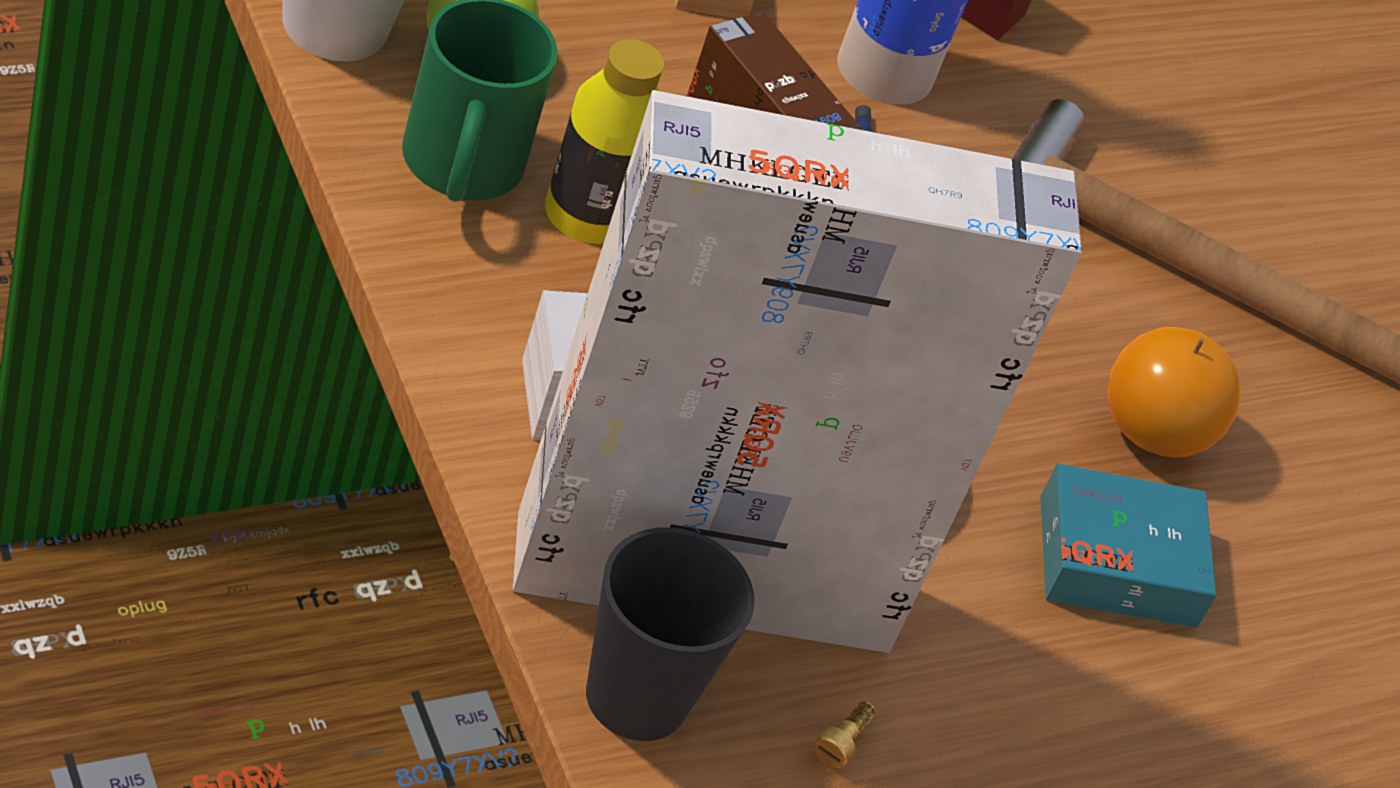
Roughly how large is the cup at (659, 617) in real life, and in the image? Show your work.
True span: about 10.4 cm
Edges: (594, 715), (711, 540)
Span in pixels = sqrt((711 - 594)^2 + (715 - 540)^2) = 211 px
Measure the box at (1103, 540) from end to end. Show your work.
True span: about 9.0 cm
Edges: (1042, 529), (1212, 561)
Span in pixels = sqrt((1212 - 1042)^2 + (561 - 529)^2) = 173 px
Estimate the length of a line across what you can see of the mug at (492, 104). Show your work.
True span: about 6.8 cm
Edges: (416, 85), (539, 116)
Span in pixels = sqrt((539 - 416)^2 + (116 - 85)^2) = 127 px
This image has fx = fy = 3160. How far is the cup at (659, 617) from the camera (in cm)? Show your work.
Distance from the camera = focal length * true span / span in pixels = 3160 * 10.4 / 211 = 155.8 cm
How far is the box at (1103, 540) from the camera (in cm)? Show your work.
Distance from the camera = focal length * true span / span in pixels = 3160 * 9.0 / 173 = 164.4 cm
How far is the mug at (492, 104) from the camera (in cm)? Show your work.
Distance from the camera = focal length * true span / span in pixels = 3160 * 6.8 / 127 = 169.2 cm
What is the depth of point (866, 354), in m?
1.438
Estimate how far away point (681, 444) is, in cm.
148.7
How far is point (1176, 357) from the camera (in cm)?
170.3
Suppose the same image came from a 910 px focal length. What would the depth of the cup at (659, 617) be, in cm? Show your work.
Distance from the camera = focal length * true span / span in pixels = 910 * 10.4 / 211 = 44.9 cm
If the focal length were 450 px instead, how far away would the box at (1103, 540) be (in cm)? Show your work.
Distance from the camera = focal length * true span / span in pixels = 450 * 9.0 / 173 = 23.4 cm
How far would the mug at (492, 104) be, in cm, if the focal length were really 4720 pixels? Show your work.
Distance from the camera = focal length * true span / span in pixels = 4720 * 6.8 / 127 = 252.7 cm
